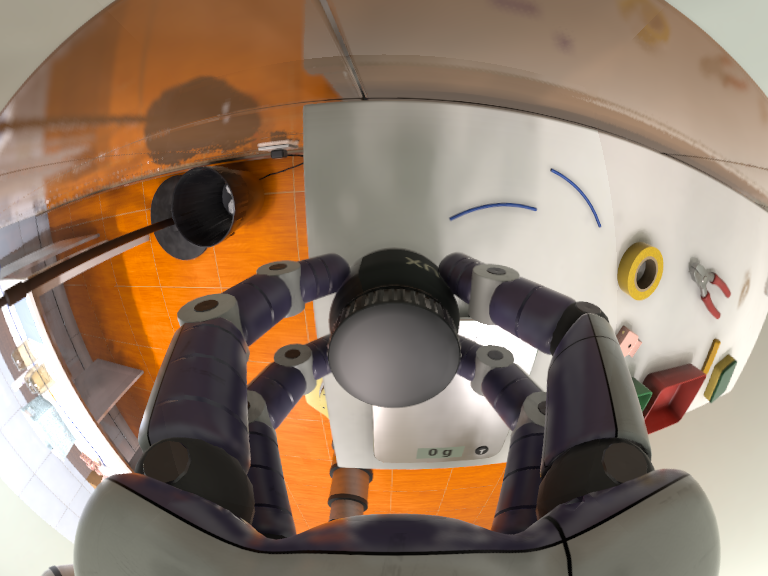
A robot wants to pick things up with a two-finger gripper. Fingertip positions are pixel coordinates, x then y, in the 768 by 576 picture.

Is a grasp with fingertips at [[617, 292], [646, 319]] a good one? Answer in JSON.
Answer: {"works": false, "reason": "finger_hits_object"}

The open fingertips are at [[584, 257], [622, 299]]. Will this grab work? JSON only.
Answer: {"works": false, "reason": "slips"}

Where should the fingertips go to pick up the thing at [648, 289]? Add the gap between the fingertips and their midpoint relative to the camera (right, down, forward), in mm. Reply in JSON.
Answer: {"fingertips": [[622, 302], [651, 235]], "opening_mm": 83, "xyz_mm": [281, -21, 244]}

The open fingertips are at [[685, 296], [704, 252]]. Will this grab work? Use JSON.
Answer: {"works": false, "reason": "off_balance"}

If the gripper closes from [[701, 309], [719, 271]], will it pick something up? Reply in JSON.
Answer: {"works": true}

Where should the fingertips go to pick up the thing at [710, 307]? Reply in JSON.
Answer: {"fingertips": [[697, 307], [716, 267]]}

